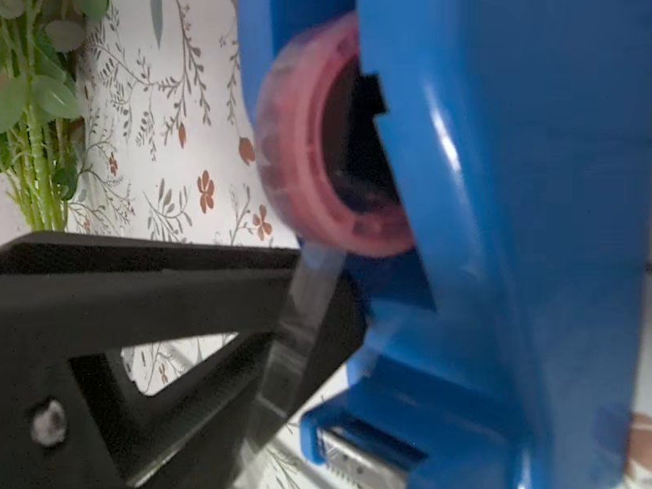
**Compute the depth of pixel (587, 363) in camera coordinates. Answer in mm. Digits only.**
101

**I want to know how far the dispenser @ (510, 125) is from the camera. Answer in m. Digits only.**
0.083

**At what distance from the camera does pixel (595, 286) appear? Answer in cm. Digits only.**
9.9

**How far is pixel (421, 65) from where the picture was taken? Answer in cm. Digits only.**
7.9

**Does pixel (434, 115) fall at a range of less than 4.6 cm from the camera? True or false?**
false

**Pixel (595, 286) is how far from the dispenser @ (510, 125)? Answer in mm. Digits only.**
33

